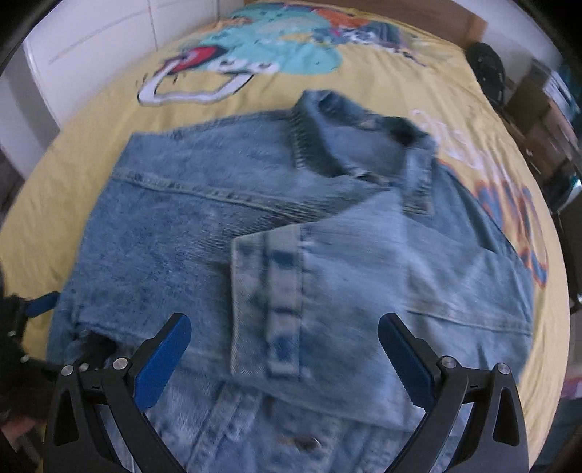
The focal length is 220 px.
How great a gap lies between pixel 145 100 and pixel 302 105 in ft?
0.979

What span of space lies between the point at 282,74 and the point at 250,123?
0.181 m

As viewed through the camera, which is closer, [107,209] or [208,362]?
[208,362]

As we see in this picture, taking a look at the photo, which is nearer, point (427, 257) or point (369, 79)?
point (427, 257)

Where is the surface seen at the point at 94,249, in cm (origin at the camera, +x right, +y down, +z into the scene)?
(-18.2, 0.1, 15.4)

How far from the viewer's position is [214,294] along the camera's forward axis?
0.154 m

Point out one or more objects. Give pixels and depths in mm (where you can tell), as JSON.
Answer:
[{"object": "folded sleeve cuff", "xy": [269, 306]}, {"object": "bedspread", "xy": [109, 116]}, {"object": "jacket", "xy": [204, 226], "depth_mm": 172}]

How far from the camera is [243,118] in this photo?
229 millimetres

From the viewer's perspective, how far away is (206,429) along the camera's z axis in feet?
0.375

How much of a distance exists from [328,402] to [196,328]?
0.351 ft

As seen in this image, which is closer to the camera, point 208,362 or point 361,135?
point 208,362

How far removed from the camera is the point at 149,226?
168mm

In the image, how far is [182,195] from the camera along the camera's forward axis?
18.2cm

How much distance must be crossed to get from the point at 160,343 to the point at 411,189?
22.7 centimetres

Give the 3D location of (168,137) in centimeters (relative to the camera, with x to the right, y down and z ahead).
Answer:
(-13.8, -12.9, 21.2)

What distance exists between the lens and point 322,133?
190mm

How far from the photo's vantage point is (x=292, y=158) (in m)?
0.201

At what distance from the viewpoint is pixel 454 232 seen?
0.597ft
